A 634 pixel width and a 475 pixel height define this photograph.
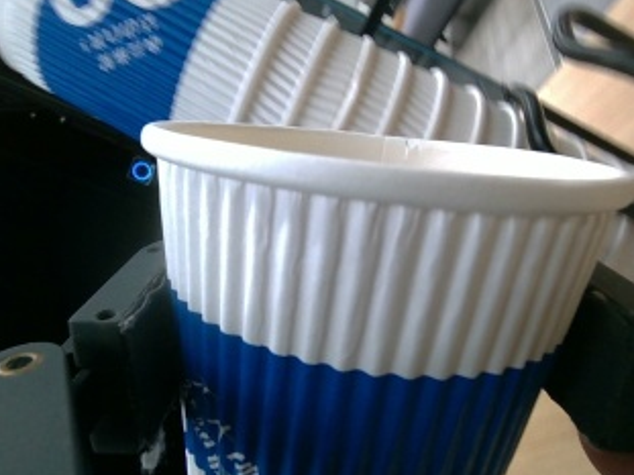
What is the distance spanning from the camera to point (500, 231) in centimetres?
5.1

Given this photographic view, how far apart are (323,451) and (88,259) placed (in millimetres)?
1396

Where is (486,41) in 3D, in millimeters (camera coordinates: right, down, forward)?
(1028, -1191, 2685)

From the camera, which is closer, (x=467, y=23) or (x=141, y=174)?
(x=141, y=174)

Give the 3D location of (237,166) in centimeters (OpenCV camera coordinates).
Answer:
(-0.9, -0.8, 5.1)

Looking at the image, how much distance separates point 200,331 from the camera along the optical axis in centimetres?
6.6

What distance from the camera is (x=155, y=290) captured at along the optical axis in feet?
0.247

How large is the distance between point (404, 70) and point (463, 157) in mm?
60

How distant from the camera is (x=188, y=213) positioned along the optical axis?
59 millimetres

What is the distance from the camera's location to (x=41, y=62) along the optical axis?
155mm

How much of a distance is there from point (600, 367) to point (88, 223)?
4.722 feet

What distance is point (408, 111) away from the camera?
150 mm

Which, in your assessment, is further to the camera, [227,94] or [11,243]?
[11,243]

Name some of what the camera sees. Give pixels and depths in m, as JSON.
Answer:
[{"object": "paper cup", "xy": [376, 331], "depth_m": 0.056}]

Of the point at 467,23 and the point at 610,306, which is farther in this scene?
the point at 467,23

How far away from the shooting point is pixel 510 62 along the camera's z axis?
220.9cm

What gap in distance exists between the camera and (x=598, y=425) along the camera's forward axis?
72mm

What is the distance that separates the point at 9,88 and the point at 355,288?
5.253 ft
